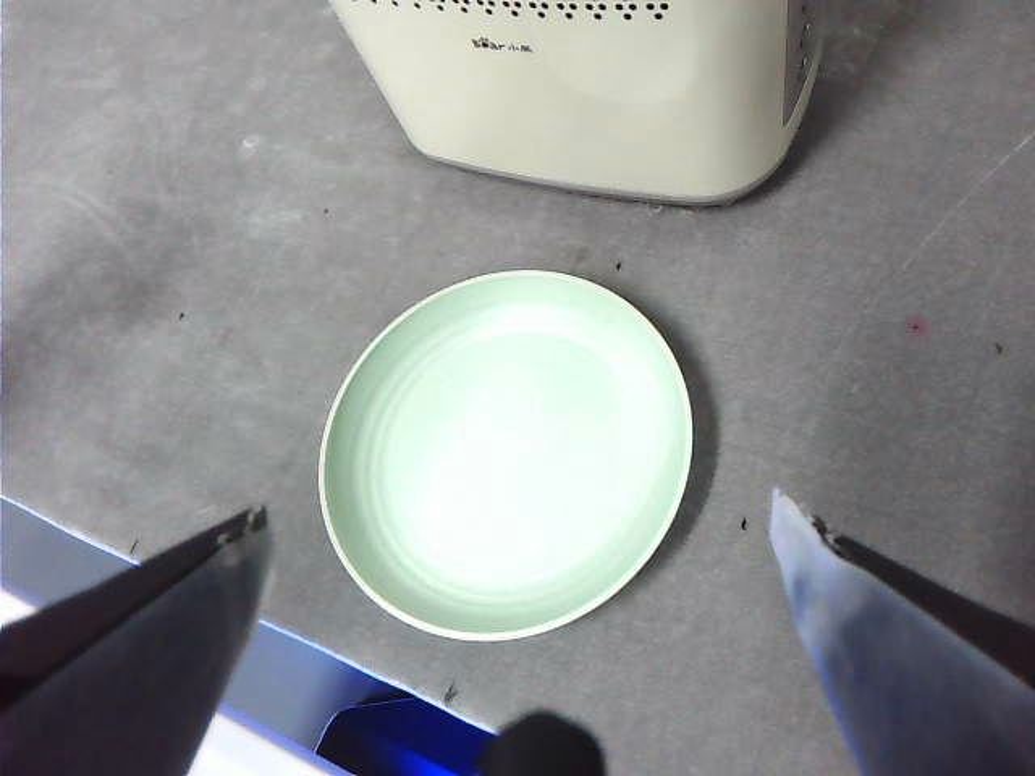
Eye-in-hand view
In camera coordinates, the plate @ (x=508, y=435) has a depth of thirty-nine centimetres.
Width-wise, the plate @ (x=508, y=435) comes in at twenty centimetres.
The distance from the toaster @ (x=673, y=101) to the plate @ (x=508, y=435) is nineteen centimetres.
